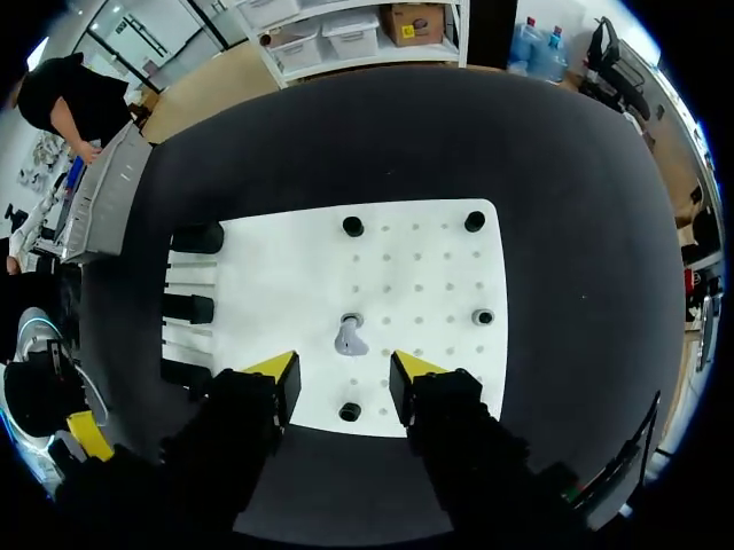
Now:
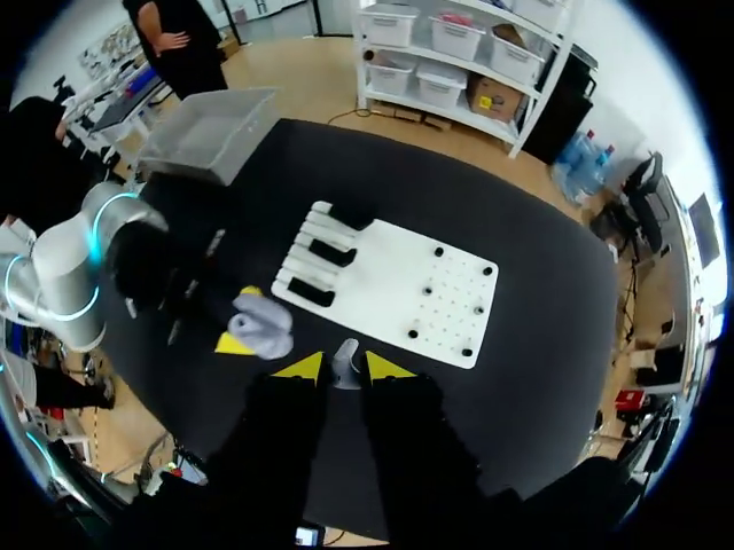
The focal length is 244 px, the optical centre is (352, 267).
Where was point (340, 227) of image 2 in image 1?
[197, 258]
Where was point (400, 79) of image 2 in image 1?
[310, 47]
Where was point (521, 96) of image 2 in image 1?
[442, 9]
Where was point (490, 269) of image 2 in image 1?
[478, 216]
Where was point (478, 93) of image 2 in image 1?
[396, 25]
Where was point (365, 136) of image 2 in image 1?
[225, 112]
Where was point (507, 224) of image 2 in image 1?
[477, 120]
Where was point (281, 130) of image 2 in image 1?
[151, 161]
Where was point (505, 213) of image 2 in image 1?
[465, 106]
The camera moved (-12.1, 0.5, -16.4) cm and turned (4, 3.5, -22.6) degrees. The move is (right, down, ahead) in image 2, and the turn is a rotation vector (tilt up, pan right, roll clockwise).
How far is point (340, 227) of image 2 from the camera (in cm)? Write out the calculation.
Match in image 1: (197, 258)
Lens distortion: too large to triangulate
Estimated depth ≈ 34.8 cm
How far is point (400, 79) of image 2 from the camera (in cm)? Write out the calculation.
Match in image 1: (310, 47)
Lens distortion: too large to triangulate
Estimated depth ≈ 118.6 cm
